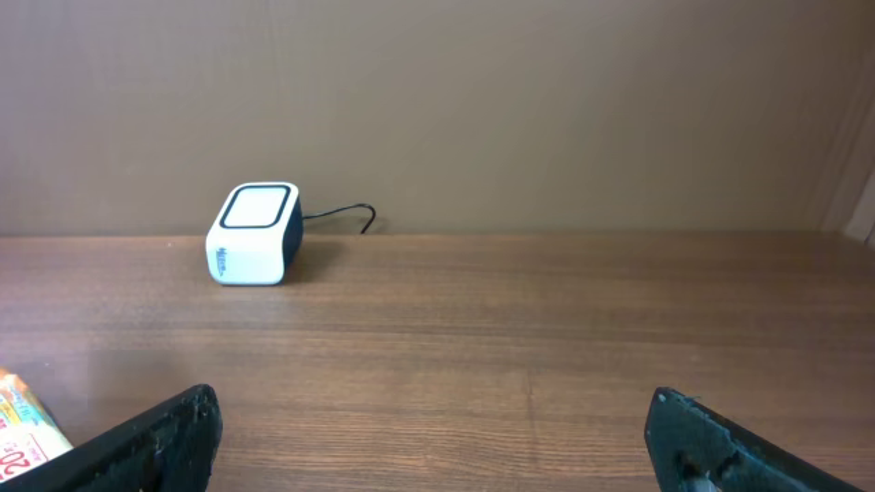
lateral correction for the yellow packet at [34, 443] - left
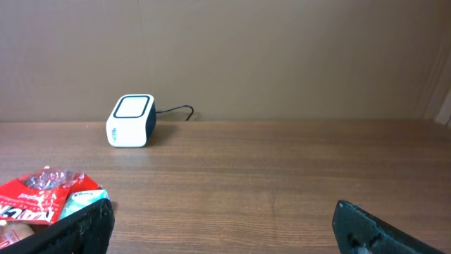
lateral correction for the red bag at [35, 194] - left
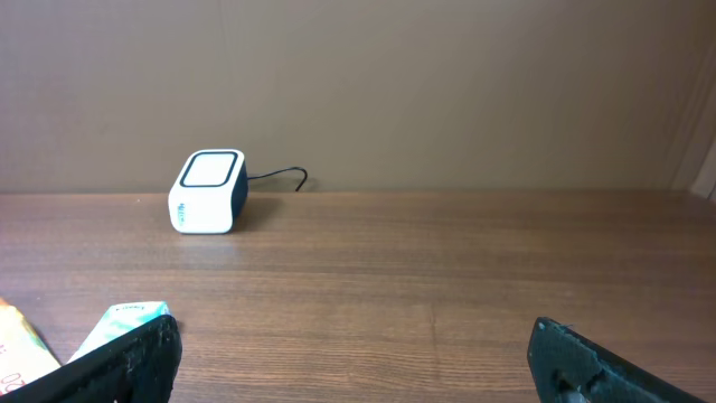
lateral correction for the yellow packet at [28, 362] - left
